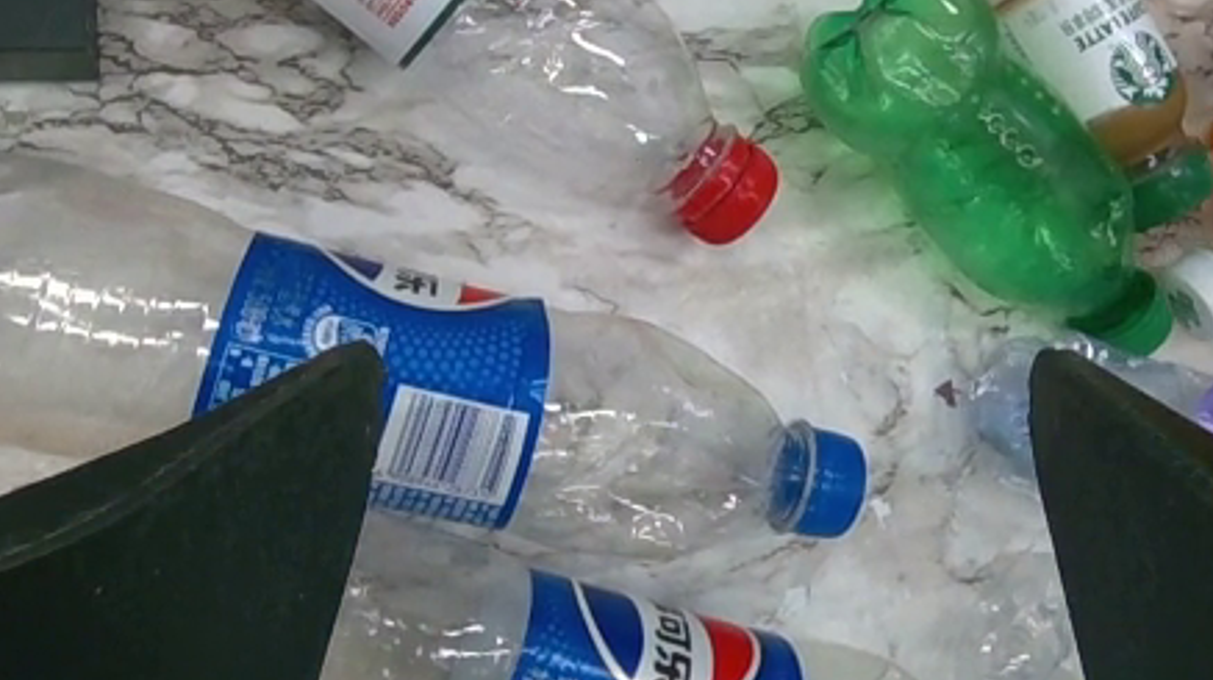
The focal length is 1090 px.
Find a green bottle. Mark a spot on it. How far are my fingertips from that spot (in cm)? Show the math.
Where the fingertips would meet: pixel (703, 373), depth ≈ 14.9 cm
Green bottle: pixel (1011, 187), depth ≈ 33.3 cm
Ahead = object depth - fingertip depth = 33.3 - 14.9 = 18.4 cm
Right of the fingertips ≈ 8.6 cm
Down from the fingertips ≈ -3.4 cm
Total distance = √(ahead² + right² + down²) = √(18.4² + 8.6² + (-3.4)²) = 20.6 cm
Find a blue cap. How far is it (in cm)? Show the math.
Pixel: (820, 464)
Opposite edges: (809, 534), (829, 430)
Span in pixels = √((829 - 809)² + (534 - 430)²) = 106 px
Physical span ≈ 2.9 cm
Distance from the camera = focal length × physical span / span in pixels = 1090 × 2.9 / 106 = 29.8 cm
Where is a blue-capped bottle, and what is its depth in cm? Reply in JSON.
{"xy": [81, 306], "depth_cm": 22.2}
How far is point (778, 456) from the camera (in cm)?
30.3
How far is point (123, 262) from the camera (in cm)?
22.8
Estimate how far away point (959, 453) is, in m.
0.366
